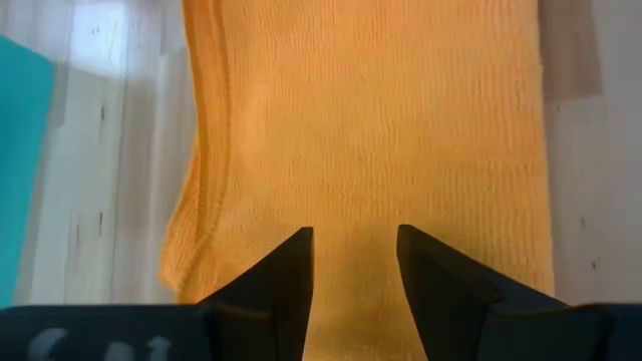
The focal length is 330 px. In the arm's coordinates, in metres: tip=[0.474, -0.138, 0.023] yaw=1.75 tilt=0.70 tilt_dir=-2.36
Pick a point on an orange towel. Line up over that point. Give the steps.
Orange towel: at (368, 96)
Spot straight below the gripper: (380, 242)
Error right in the image ≈ -0.001 m
Error up in the image ≈ 0.065 m
Image right, in the arm's axes = (cos(yaw), sin(yaw)) = (cos(1.75), sin(1.75)) = (-0.178, 0.984)
Image up, in the arm's axes = (-sin(yaw), cos(yaw)) = (-0.984, -0.178)
Move = error right × image right + error up × image up = -0.001 × (-0.178, 0.984) + 0.065 × (-0.984, -0.178) = (-0.064, -0.013) m
Goal = tip + move = (0.474, -0.138) + (-0.064, -0.013) = (0.410, -0.151) m
Length of the move = √((-0.064)² + (-0.013)²) = 0.065 m
Lined up before the move (within 0.02 m)? 0.065 ≥ 0.02, so no
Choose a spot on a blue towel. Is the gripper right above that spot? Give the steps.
Blue towel: at (25, 68)
Spot straight below the gripper: (380, 242)
Error right in the image ≈ -0.268 m
Error up in the image ≈ 0.138 m
Image right, in the arm's axes = (cos(yaw), sin(yaw)) = (cos(1.75), sin(1.75)) = (-0.178, 0.984)
Image up, in the arm's axes = (-sin(yaw), cos(yaw)) = (-0.984, -0.178)
Move = error right × image right + error up × image up = -0.268 × (-0.178, 0.984) + 0.138 × (-0.984, -0.178) = (-0.088, -0.288) m
Goal = tip + move = (0.474, -0.138) + (-0.088, -0.288) = (0.386, -0.426) m
Length of the move = √((-0.088)² + (-0.288)²) = 0.301 m
Lined up (within 0.02 m)? 0.301 ≥ 0.02, so no
